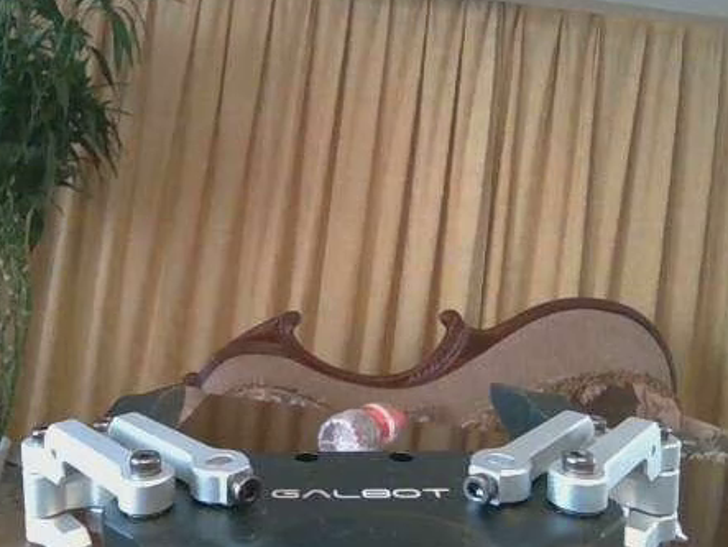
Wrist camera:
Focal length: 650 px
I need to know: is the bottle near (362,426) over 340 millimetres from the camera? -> Yes.
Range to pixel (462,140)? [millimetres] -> 2862 millimetres.
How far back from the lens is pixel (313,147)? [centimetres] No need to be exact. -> 282 centimetres.
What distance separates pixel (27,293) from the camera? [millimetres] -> 2123 millimetres.
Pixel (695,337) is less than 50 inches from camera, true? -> No.
